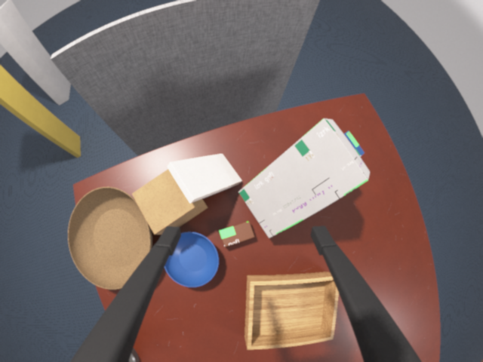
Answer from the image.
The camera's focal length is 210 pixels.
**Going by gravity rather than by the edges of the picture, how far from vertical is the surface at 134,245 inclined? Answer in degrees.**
90

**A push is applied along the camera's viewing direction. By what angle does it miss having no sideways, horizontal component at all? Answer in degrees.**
15

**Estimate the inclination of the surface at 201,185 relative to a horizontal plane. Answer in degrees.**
46

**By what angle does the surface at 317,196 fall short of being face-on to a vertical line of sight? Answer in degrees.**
51

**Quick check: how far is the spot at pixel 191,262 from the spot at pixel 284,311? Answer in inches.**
7.3

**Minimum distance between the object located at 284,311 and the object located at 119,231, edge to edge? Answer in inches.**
6.2

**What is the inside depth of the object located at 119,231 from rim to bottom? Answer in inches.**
1.7

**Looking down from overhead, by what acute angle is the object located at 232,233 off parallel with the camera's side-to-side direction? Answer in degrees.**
19

